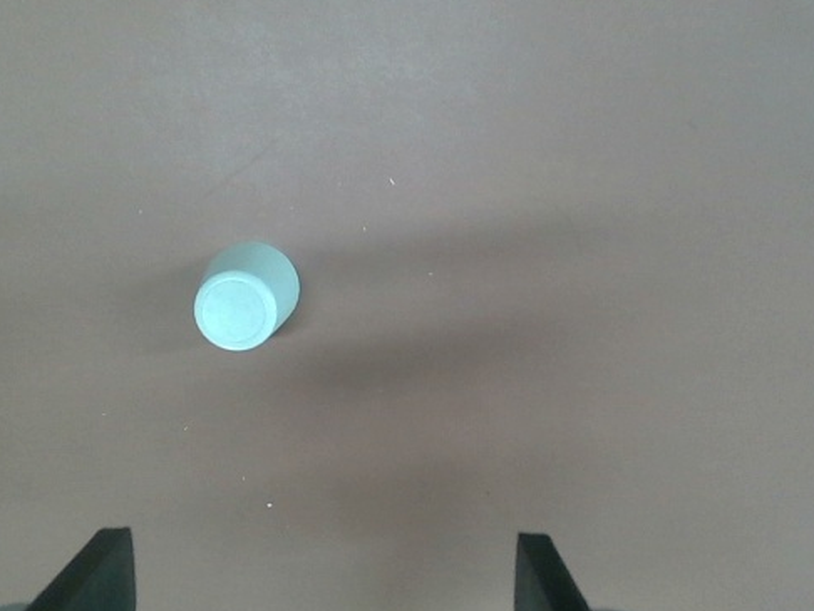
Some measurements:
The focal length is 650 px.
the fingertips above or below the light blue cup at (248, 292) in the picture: below
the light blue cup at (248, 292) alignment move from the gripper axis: 7.1 centimetres to the left, 4.1 centimetres up
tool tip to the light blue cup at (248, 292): 29.1 centimetres
